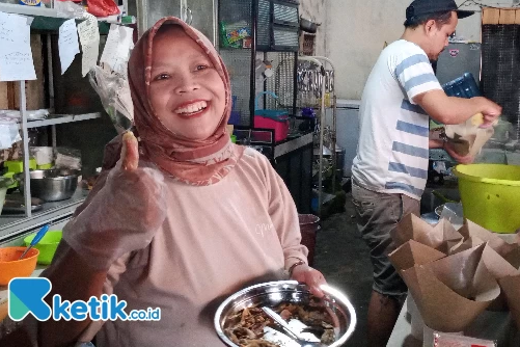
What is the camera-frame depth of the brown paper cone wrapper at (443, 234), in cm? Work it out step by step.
Edge pixels: (445, 218), (445, 253)
Real span parallel to the image plane ≈ 10.1 cm
Span in the image = 253 − 218 = 35 px
Focal length ≈ 520 px
Distance from the camera = focal length × real span ÷ span in the image = 520 × 10.1 ÷ 35 = 150.1 cm
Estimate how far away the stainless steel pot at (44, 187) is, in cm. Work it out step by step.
Edge pixels: (16, 177), (80, 173)
Real span parallel to the image plane ≈ 37.3 cm
Span in the image = √((80 − 16)² + (177 − 173)²) = 64 px
Distance from the camera = focal length × real span ÷ span in the image = 520 × 37.3 ÷ 64 = 303.1 cm
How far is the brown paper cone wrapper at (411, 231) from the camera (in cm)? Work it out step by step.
Edge pixels: (391, 231), (429, 231)
Real span parallel to the image plane ≈ 10.9 cm
Span in the image = 429 − 391 = 38 px
Distance from the camera = focal length × real span ÷ span in the image = 520 × 10.9 ÷ 38 = 149.2 cm
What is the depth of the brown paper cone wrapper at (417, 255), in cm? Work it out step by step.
Edge pixels: (395, 269), (445, 254)
Real span parallel to the image plane ≈ 13.4 cm
Span in the image = √((445 − 395)² + (269 − 254)²) = 52 px
Distance from the camera = focal length × real span ÷ span in the image = 520 × 13.4 ÷ 52 = 134.0 cm
